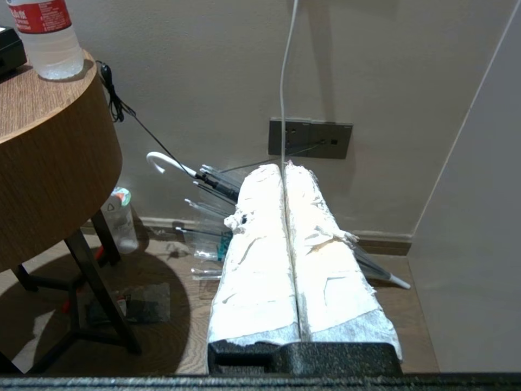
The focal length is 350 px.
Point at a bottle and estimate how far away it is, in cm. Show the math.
Pixel: (45, 18)
Endpoints: (23, 43), (72, 27)
Size in pixels = sqrt((72 - 23)**2 + (43 - 27)**2) = 52 px
Actual size ~ 6.4 cm
Distance = focal length * actual size / size in pixels = 350 * 6.4 / 52 = 43.1 cm
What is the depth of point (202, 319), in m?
0.860
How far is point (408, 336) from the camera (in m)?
0.834
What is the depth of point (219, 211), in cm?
82.6
